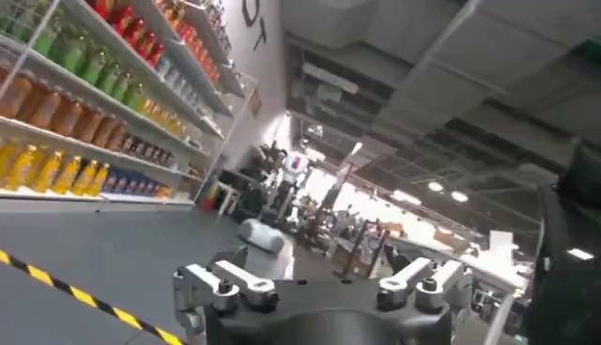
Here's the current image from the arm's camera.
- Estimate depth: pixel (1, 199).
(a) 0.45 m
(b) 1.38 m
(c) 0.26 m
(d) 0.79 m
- (b)
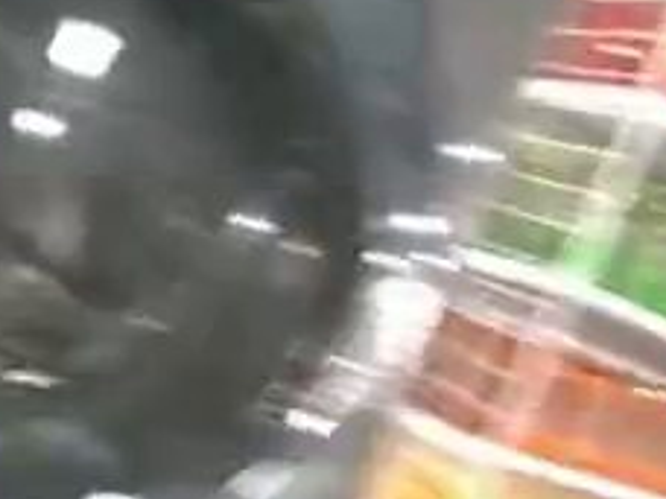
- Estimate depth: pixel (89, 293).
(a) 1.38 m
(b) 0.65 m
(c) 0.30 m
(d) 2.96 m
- (b)
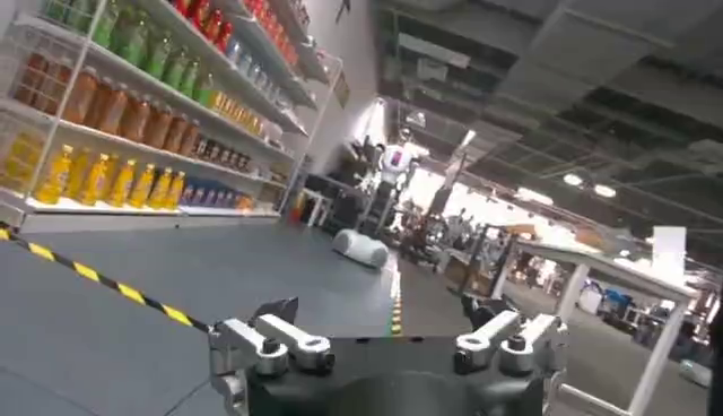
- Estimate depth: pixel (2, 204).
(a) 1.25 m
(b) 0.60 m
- (a)
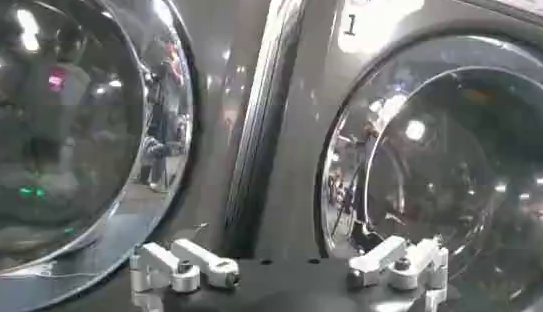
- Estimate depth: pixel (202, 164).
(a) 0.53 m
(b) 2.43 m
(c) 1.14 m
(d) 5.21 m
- (a)
